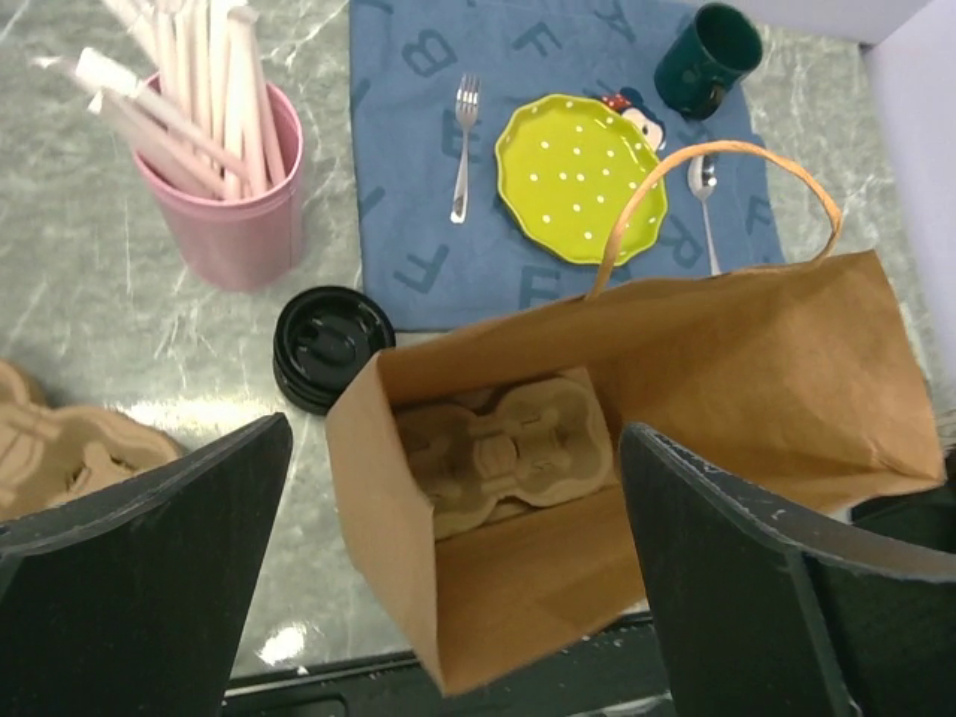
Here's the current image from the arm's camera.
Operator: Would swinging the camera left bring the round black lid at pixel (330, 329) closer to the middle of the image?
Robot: yes
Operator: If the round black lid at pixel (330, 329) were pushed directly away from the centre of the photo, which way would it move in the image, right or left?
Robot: left
